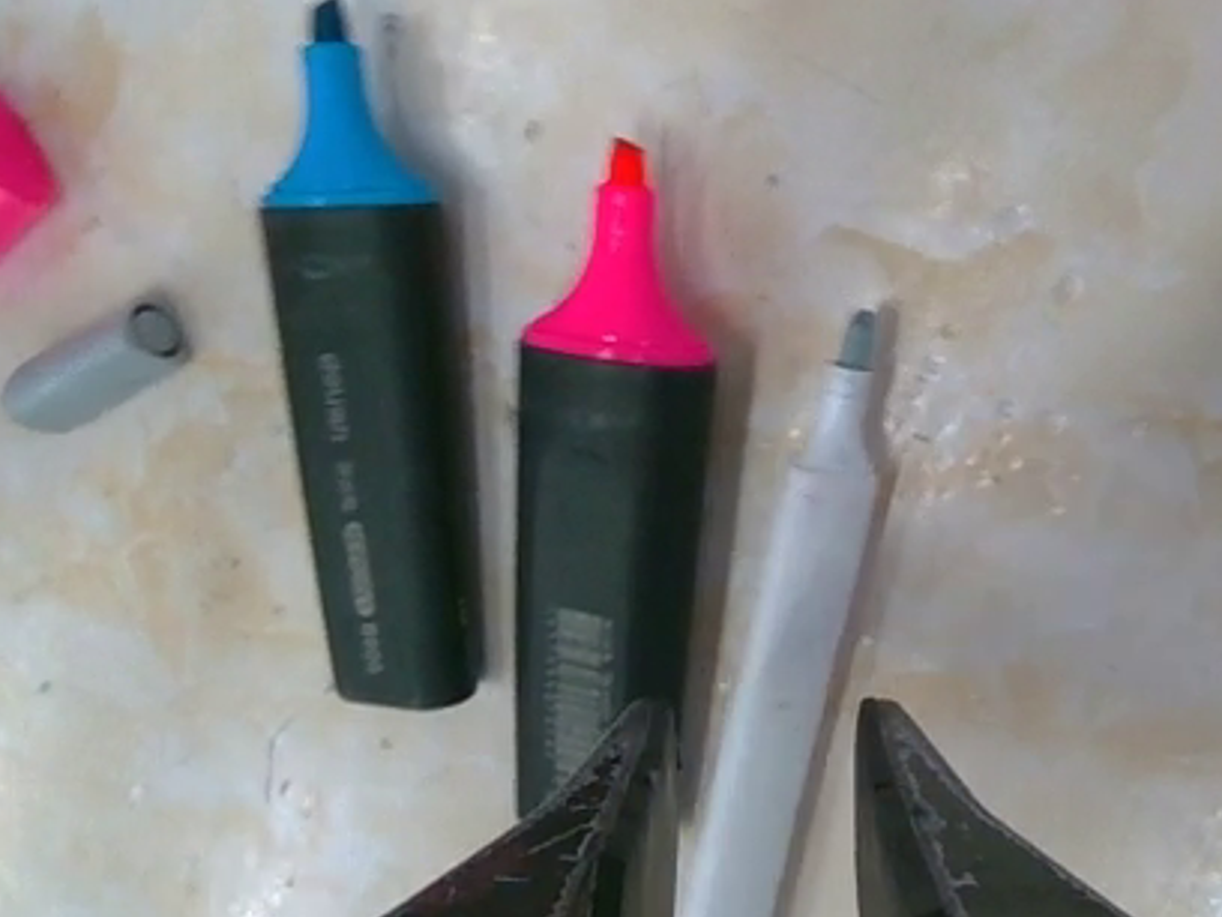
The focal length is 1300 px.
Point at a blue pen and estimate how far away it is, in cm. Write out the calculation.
Pixel: (357, 238)
Endpoints: (319, 5), (427, 707)
Apparent size = sqrt((427 - 319)^2 + (707 - 5)^2) = 710 px
Actual size ≈ 9.8 cm
Depth = focal length * actual size / apparent size = 1300 * 9.8 / 710 = 17.9 cm
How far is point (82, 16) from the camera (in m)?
0.197
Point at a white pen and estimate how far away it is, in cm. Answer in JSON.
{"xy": [825, 507], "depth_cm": 16.7}
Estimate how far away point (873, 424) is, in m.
0.171
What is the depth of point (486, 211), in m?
0.183
